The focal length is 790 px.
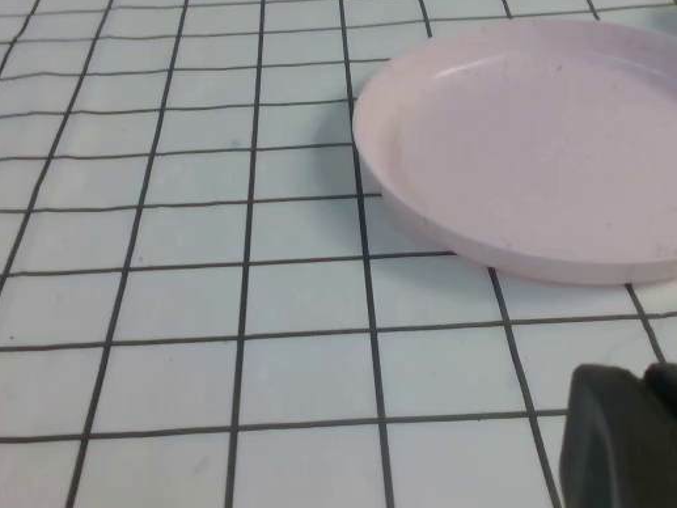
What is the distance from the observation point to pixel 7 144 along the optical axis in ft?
1.291

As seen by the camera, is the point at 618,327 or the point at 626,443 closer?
the point at 626,443

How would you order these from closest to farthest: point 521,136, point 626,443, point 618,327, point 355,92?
1. point 626,443
2. point 618,327
3. point 521,136
4. point 355,92

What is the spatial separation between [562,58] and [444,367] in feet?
0.701

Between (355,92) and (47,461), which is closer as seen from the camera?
(47,461)

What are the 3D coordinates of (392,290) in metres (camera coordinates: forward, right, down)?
(0.302, 0.021, 0.014)

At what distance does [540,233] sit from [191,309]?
0.141 meters

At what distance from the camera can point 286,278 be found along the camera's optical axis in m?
0.311

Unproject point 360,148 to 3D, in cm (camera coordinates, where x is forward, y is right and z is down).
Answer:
(33.6, 0.9, -4.5)

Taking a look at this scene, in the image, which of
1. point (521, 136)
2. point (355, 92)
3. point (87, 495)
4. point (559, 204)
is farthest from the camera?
point (355, 92)

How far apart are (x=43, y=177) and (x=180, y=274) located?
102mm

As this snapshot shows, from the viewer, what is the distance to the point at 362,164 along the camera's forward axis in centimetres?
36.5

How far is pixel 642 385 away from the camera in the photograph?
0.103 metres

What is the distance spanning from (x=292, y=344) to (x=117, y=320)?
0.069 meters

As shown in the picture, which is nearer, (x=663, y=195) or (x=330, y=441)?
(x=330, y=441)

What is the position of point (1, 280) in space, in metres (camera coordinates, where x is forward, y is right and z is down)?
(0.319, -0.136, 0.011)

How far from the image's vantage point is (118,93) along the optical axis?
0.424m

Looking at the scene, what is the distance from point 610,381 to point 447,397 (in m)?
0.162

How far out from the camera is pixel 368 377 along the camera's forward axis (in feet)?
0.890

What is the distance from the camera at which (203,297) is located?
0.305 meters

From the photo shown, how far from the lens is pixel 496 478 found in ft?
0.789

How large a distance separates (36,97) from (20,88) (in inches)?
0.62

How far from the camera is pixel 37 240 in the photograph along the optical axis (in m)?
0.337
